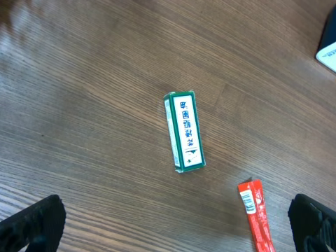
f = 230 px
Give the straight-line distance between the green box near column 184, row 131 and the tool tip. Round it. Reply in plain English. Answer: Straight-line range from the fingertips to the green box near column 184, row 131: 18cm.
